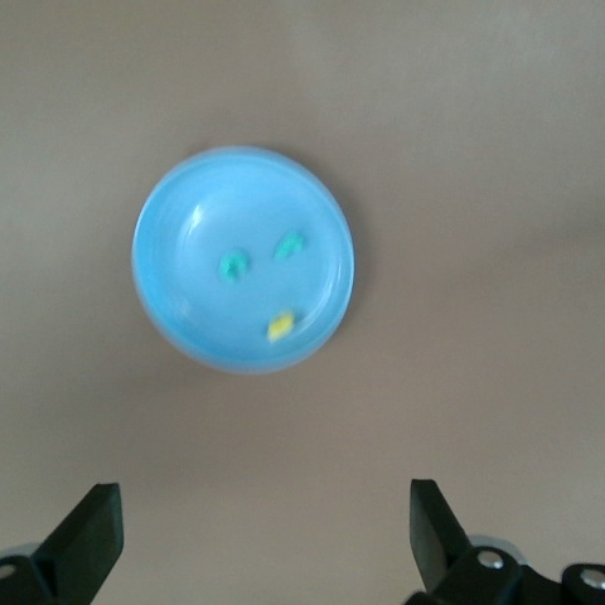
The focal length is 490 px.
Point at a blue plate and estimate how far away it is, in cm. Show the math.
Location: (243, 259)
Endpoints: (243, 148), (243, 372)
Span in the image = 372 - 148 = 224 px
Real span ≈ 20.6 cm
Distance from the camera = focal length * real span / span in the image = 490 * 20.6 / 224 = 45.1 cm
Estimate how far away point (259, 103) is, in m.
0.407
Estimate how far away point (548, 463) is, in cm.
49.9
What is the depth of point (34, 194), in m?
0.449
